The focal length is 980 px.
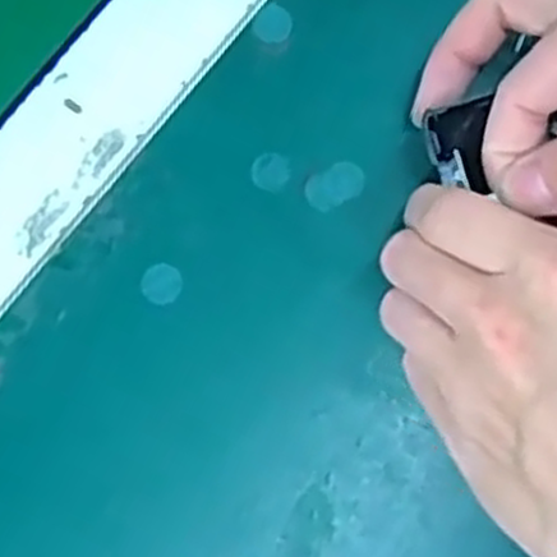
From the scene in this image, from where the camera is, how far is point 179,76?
337mm

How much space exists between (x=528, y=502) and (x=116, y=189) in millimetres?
169

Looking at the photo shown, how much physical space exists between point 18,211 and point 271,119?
89mm

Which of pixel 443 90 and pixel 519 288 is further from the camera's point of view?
pixel 443 90

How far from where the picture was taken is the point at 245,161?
33.3 cm

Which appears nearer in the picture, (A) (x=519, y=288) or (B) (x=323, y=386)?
(A) (x=519, y=288)

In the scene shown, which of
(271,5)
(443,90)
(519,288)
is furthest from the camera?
(271,5)

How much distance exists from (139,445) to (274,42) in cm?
14.0

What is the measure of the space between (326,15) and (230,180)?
67 millimetres

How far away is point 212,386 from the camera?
1.092 feet

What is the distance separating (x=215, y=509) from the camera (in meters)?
0.329

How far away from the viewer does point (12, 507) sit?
338 mm

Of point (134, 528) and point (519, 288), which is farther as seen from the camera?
point (134, 528)

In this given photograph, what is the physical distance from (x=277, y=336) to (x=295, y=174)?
5.4 centimetres

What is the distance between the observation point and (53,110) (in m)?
0.340

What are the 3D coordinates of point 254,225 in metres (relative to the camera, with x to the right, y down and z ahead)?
(-0.008, -0.018, 0.331)

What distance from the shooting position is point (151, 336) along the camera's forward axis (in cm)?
33.6

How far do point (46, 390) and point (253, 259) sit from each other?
0.256 feet

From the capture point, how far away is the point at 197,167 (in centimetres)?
33.6

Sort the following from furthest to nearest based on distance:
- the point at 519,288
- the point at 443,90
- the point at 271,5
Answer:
the point at 271,5, the point at 443,90, the point at 519,288

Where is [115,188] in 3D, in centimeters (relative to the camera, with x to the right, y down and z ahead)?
(-5.4, -3.1, 33.9)

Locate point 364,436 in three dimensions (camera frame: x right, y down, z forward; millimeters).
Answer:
(28, 50, 324)

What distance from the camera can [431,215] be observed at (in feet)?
0.931
